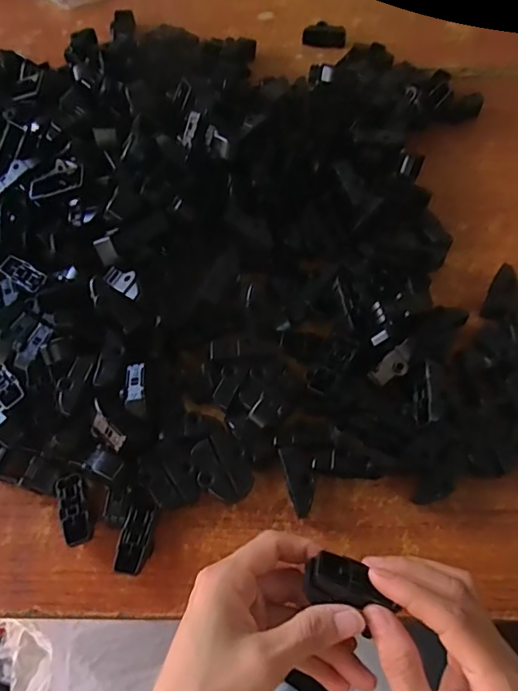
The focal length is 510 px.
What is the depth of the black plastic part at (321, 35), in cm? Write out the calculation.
Edges: (302, 32), (346, 38)
Real span ≈ 4.9 cm
Span in pixels = √((346 − 302)² + (38 − 32)²) = 44 px
Depth = focal length × real span / span in pixels = 510 × 4.9 / 44 = 56.8 cm
